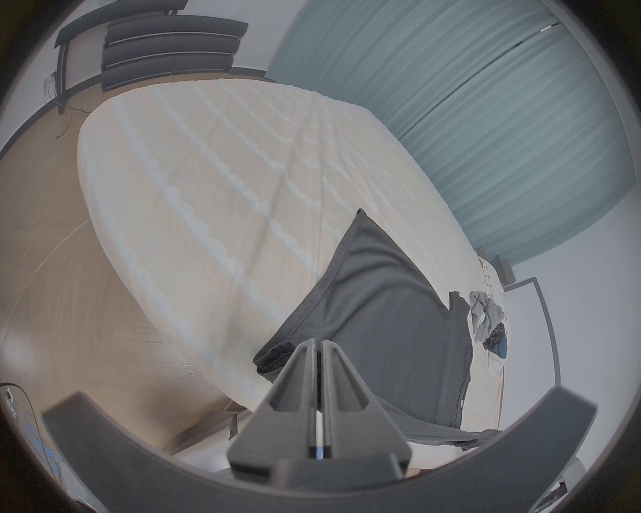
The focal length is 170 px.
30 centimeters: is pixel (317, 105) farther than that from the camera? yes
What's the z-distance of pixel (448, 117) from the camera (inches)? 35.7 inches
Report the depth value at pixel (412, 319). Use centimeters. 29.6 centimeters
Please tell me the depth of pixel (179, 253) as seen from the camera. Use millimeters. 143 millimeters
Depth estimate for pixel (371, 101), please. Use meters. 1.134 meters
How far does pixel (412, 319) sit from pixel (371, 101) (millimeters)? 1696 millimeters
